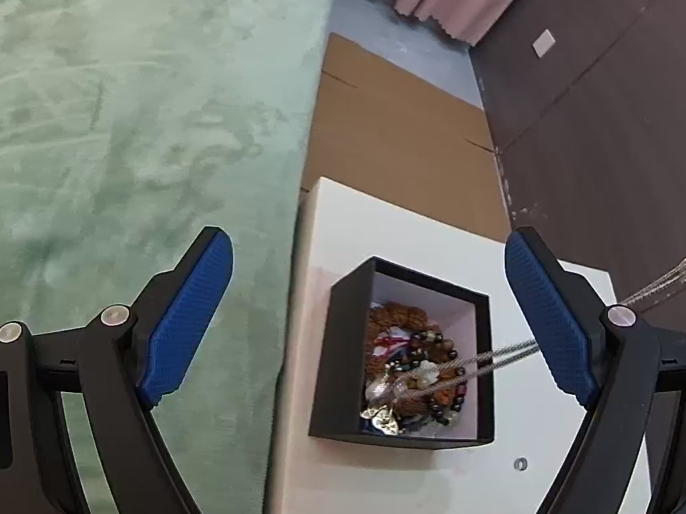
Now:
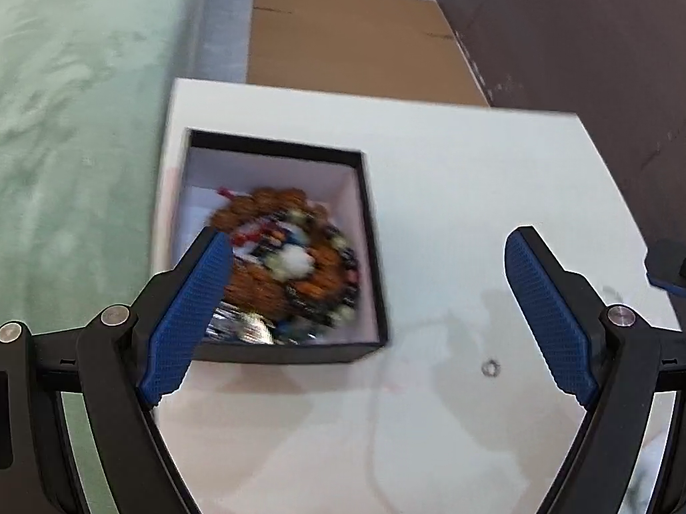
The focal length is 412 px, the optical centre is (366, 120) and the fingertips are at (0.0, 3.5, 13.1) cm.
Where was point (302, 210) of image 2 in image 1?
[431, 330]
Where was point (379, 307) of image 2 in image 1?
[484, 415]
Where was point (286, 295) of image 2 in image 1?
[426, 400]
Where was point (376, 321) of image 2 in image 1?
[477, 424]
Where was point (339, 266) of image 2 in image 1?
[453, 379]
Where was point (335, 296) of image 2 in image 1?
[450, 403]
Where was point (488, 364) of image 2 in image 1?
[519, 461]
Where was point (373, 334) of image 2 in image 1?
[472, 434]
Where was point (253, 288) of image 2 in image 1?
[406, 393]
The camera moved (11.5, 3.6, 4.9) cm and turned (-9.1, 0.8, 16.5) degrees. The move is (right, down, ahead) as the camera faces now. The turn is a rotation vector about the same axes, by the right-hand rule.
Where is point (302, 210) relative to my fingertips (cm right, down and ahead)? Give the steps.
Match in image 1: (431, 330)
Lens distortion: too large to triangulate
Depth: about 22.9 cm
Right of the camera = (x - centre x) * depth / focal length = (302 - 366) * 22.9 / 412 = -3.6 cm
Down from the camera = (y - centre y) * depth / focal length = (210 - 120) * 22.9 / 412 = 5.0 cm
From the fingertips = (right, down, depth) - fingertips = (-3.6, 5.0, 22.9) - (0.0, 3.5, 13.1) = (-3.6, 1.5, 9.8) cm
Between the fingers? no
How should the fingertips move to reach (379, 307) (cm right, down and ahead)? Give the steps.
Match in image 1: (484, 415)
Lens distortion: too large to triangulate
Depth: about 18.5 cm
Right of the camera: about 0.6 cm
Down from the camera: about 9.0 cm
From the fingertips = (right, down, depth) - fingertips = (0.6, 9.0, 18.5) - (0.0, 3.5, 13.1) = (0.6, 5.5, 5.4) cm
Between the fingers? no
